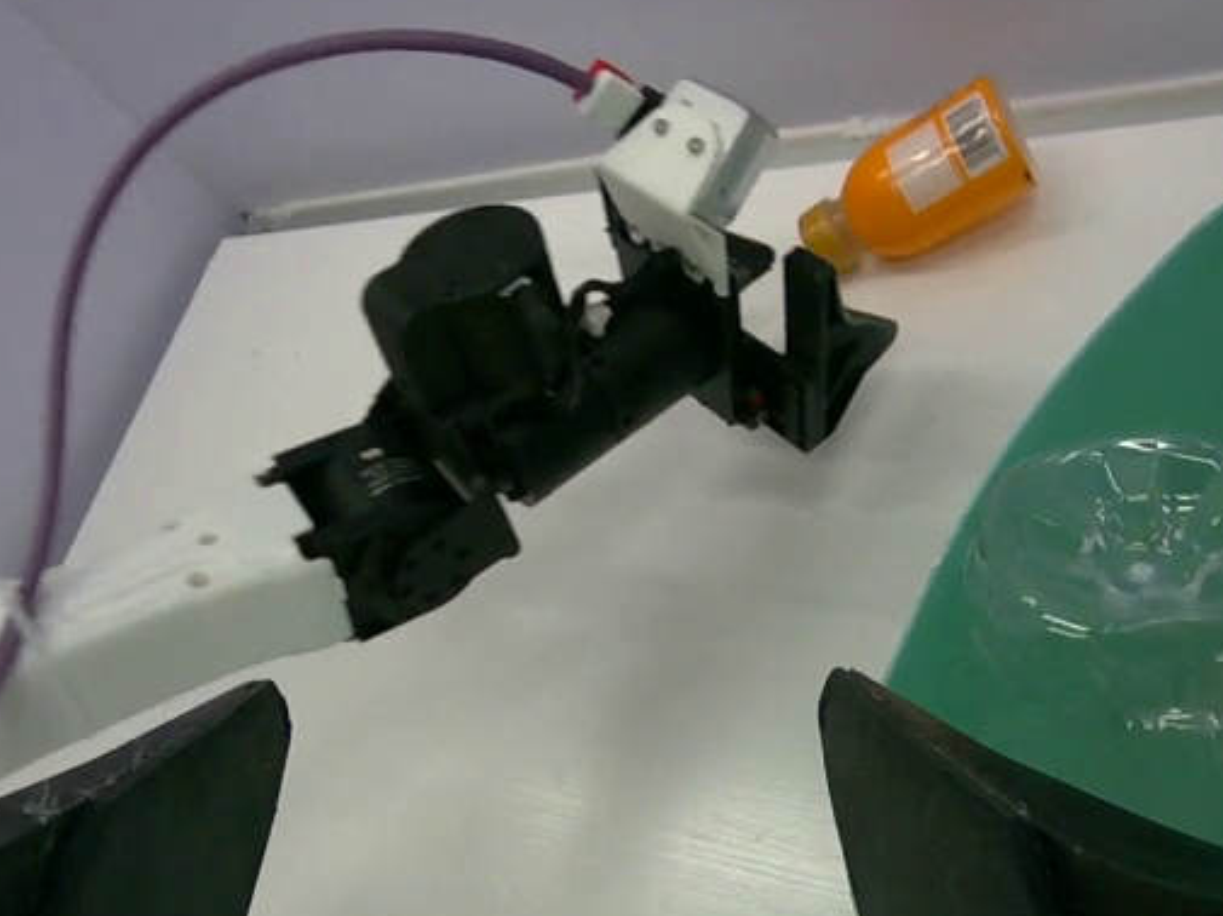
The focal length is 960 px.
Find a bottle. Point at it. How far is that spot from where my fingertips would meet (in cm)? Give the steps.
Where the fingertips would meet: pixel (552, 695), depth ≈ 14.9 cm
Bottle: pixel (950, 165), depth ≈ 47.3 cm
Forward = object depth − fingertip depth = 47.3 − 14.9 = 32.4 cm
Right of the fingertips ≈ 18.7 cm
Down from the fingertips ≈ -22.1 cm
Total distance = √(forward² + right² + down²) = √(32.4² + 18.7² + (-22.1)²) = 43.4 cm
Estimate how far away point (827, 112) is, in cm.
61.4
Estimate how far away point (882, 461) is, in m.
0.491
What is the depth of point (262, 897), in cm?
55.9
